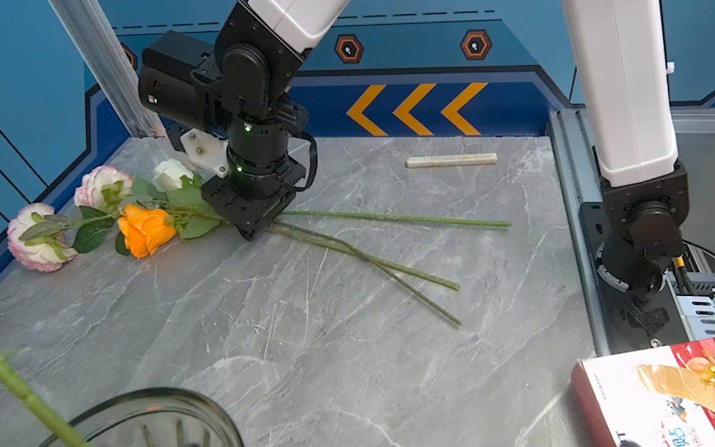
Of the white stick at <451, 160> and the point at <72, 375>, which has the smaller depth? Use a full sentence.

Of the white stick at <451, 160> and the point at <72, 375>, the camera is closer to the point at <72, 375>.

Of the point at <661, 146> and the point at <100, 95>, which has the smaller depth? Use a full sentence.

Of the point at <661, 146> and the point at <100, 95>, the camera is closer to the point at <661, 146>.

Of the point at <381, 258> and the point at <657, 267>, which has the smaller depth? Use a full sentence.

Of the point at <381, 258> and the point at <657, 267>, the camera is closer to the point at <657, 267>.

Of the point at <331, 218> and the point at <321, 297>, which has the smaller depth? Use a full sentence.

Of the point at <331, 218> and the point at <321, 297>, the camera is closer to the point at <321, 297>.

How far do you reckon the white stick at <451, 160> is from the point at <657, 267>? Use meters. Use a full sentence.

The actual distance between the white stick at <451, 160> and the point at <657, 267> is close to 0.303 metres.

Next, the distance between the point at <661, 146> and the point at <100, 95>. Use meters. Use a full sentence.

In the real scene, the point at <661, 146> and the point at <100, 95> are separated by 0.835 metres, point to point.

